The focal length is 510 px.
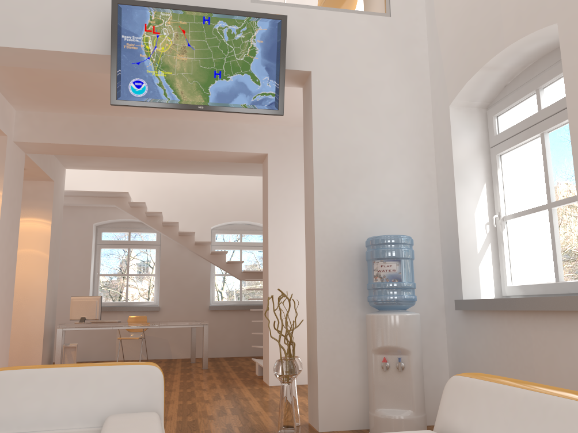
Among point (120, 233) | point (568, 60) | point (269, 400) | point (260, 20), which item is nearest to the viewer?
point (568, 60)

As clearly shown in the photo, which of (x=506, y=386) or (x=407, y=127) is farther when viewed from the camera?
(x=407, y=127)

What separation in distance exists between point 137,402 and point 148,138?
14.7 feet

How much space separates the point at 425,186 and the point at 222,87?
6.38ft

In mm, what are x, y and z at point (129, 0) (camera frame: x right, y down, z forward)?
(-1243, -1684, 3970)

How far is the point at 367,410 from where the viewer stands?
4.05 m

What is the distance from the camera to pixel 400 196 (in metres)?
4.43

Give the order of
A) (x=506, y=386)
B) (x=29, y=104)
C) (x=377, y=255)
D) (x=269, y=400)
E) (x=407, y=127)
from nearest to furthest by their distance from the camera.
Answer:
(x=506, y=386) < (x=377, y=255) < (x=407, y=127) < (x=269, y=400) < (x=29, y=104)

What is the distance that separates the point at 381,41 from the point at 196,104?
1817 mm

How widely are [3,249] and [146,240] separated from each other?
624 centimetres

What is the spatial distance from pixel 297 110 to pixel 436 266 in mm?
2933

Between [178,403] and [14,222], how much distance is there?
3.15 metres

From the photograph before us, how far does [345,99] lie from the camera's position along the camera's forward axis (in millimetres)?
4489

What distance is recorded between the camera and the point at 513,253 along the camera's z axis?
4.21m

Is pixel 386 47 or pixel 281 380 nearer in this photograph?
pixel 281 380

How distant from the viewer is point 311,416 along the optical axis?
4179mm

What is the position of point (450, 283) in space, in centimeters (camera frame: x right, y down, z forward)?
(134, 56, 424)

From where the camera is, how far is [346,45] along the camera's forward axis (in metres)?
4.59

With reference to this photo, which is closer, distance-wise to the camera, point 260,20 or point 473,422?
point 473,422

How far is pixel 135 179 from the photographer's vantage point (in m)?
10.3

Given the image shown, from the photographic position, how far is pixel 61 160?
8.40 m

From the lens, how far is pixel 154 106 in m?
4.08

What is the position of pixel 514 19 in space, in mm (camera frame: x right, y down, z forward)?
(1536, -1342, 3477)
